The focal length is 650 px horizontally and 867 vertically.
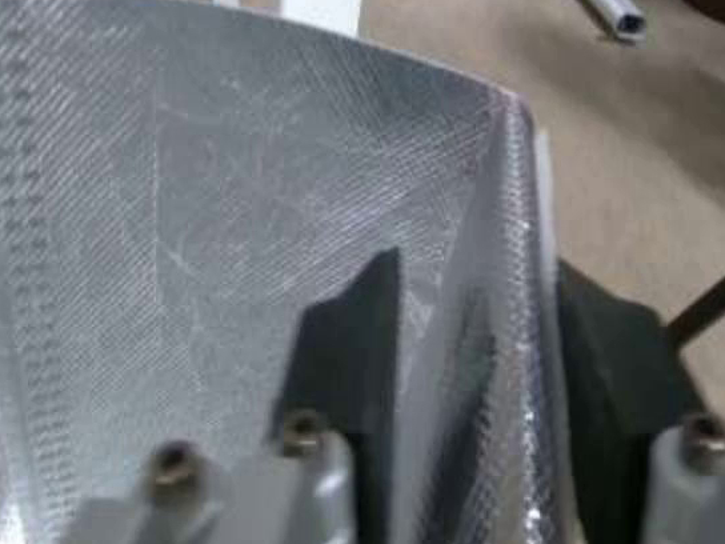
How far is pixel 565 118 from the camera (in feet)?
2.68

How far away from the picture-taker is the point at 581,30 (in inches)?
40.60

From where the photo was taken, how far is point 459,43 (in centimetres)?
88.9

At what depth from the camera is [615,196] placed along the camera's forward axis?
0.72m

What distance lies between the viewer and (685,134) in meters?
0.87

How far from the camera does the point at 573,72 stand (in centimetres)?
91.6

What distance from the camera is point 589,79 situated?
914 mm

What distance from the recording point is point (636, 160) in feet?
2.58
